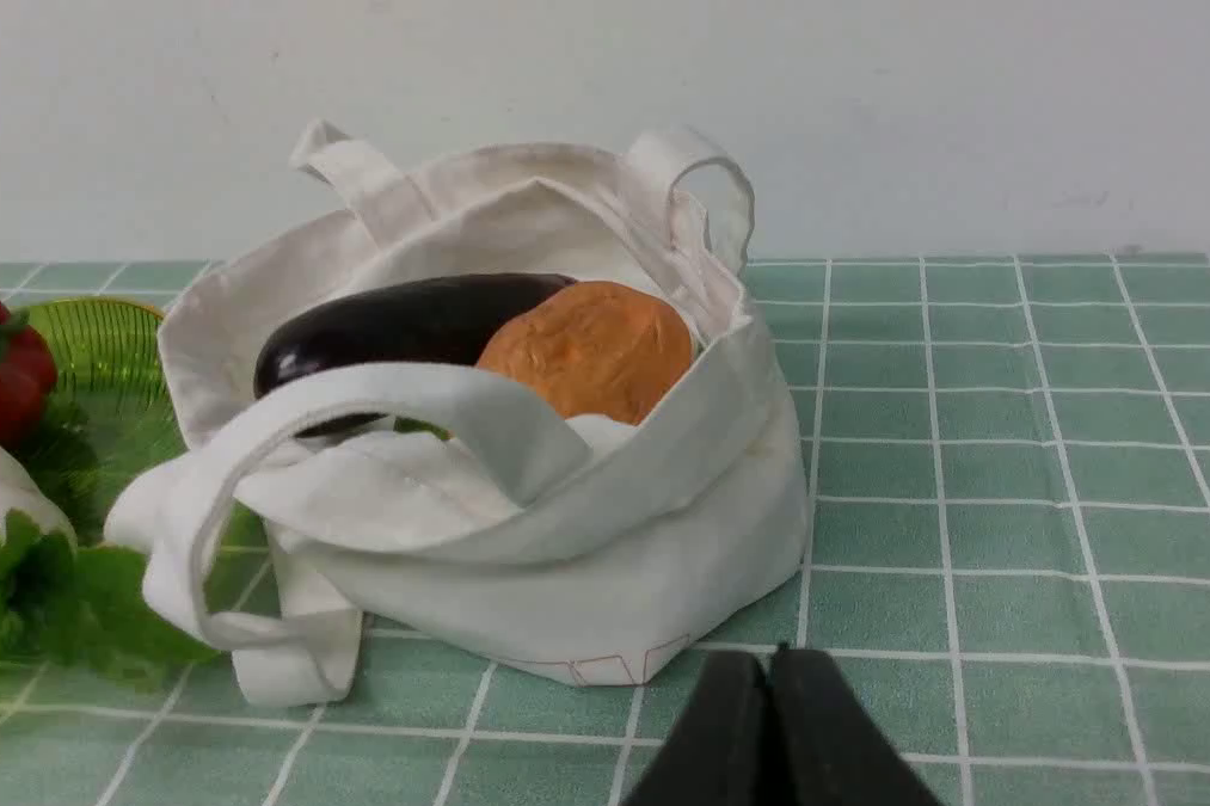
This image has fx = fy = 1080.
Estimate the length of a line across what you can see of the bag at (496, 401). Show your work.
Physical span ~ 18.5 cm
Opposite edges: (180, 421), (787, 384)
Span in the image = sqrt((787 - 180)**2 + (421 - 384)**2) = 608 px
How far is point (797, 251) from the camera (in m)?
0.616
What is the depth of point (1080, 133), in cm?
56.8
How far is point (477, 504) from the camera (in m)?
0.288
